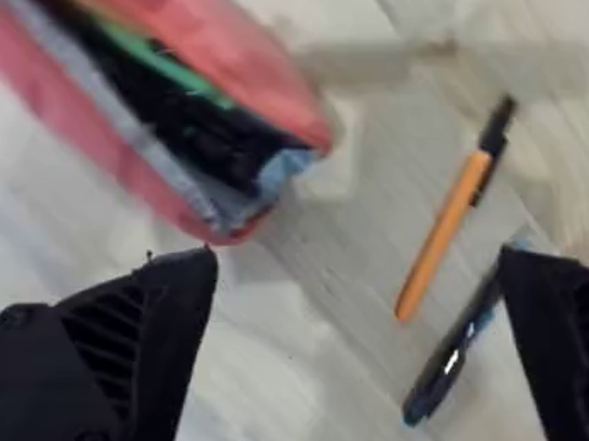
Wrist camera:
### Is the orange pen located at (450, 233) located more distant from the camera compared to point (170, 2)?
yes

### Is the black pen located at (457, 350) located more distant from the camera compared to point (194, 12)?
yes

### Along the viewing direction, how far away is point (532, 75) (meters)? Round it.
0.34

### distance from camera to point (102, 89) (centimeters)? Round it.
26

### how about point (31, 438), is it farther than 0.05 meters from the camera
yes

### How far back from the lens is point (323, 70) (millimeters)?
341

